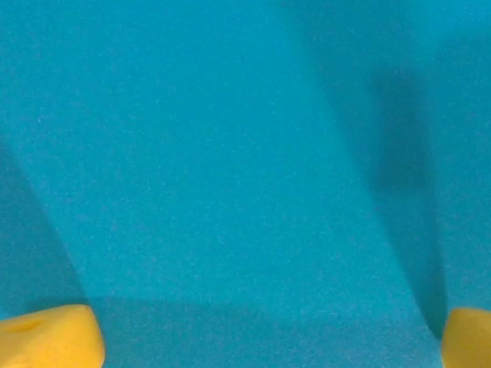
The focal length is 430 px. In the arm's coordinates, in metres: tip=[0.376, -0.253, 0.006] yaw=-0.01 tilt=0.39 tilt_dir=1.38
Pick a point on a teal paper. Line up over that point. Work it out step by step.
Teal paper: pixel (245, 153)
Where the gripper would land: (268, 328)
Error right in the image: about -0.005 m
Error up in the image: about 0.039 m
Image right, in the arm's axes = (cos(yaw), sin(yaw)) = (cos(-0.01), sin(-0.01)) = (1.000, -0.010)
Image up, in the arm's axes = (-sin(yaw), cos(yaw)) = (0.010, 1.000)
Move = error right * image right + error up * image up = -0.005 * (1.000, -0.010) + 0.039 * (0.010, 1.000) = (-0.005, 0.039) m
Goal = tip + move = (0.376, -0.253) + (-0.005, 0.039) = (0.371, -0.214) m
Length of the move = sqrt((-0.005)^2 + 0.039^2) = 0.039 m
Lined up to begin with (within 0.02 m)? 0.039 >= 0.02, so no
